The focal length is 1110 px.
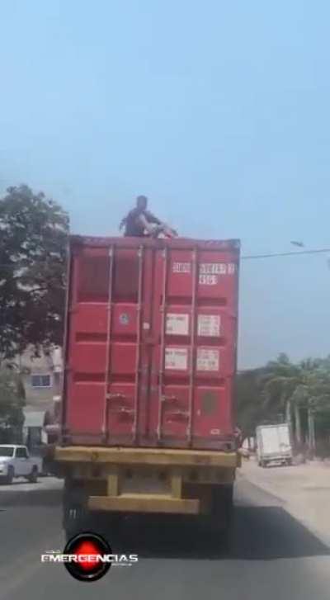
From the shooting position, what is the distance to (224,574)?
11.9m

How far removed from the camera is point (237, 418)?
14.4m

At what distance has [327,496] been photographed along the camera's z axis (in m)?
27.9

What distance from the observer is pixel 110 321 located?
551 inches

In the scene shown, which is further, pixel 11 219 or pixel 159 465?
pixel 11 219

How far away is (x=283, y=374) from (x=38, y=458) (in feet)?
111

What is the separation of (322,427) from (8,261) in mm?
40690

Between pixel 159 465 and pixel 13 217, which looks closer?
pixel 159 465

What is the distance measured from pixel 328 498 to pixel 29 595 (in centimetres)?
1762

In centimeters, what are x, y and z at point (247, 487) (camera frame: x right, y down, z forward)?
(252, 574, 3409)

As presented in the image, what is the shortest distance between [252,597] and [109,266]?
525 centimetres

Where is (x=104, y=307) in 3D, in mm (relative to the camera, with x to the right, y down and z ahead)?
(-764, 94, 14016)

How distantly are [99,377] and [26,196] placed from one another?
12.9 meters

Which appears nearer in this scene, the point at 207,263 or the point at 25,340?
the point at 207,263

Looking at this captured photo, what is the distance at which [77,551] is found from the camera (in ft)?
27.0

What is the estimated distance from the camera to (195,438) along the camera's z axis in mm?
13766

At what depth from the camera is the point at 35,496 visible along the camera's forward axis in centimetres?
2656

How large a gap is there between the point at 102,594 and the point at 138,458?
3.37 m

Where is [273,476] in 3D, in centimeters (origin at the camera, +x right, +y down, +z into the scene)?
(439, 714, 4500)

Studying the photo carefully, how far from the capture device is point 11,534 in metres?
16.1

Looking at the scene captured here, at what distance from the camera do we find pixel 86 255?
46.1ft
